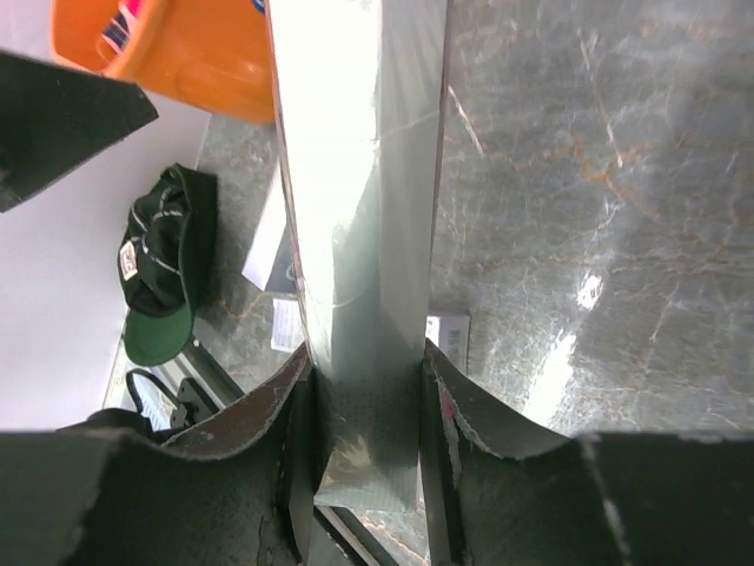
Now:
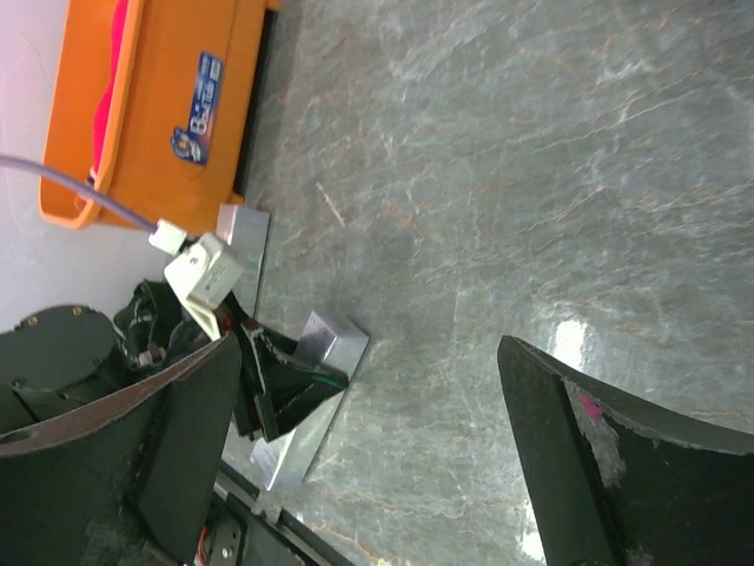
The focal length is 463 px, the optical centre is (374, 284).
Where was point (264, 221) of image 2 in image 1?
hidden
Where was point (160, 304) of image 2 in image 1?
[195, 200]
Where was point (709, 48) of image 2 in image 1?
out of view
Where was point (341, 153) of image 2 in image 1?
[496, 47]
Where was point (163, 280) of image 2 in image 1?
[198, 167]
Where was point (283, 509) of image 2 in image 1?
hidden
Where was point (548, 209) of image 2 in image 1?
out of view
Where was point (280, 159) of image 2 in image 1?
hidden
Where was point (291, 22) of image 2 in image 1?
out of view
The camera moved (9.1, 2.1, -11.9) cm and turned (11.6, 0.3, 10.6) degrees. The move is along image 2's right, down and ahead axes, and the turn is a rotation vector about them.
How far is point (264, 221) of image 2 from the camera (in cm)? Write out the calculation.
Same point in image 1: hidden, so can't triangulate
Estimated depth ≈ 52.7 cm
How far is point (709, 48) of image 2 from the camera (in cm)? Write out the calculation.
Same point in image 1: out of view, so can't triangulate
Estimated depth ≈ 25.7 cm
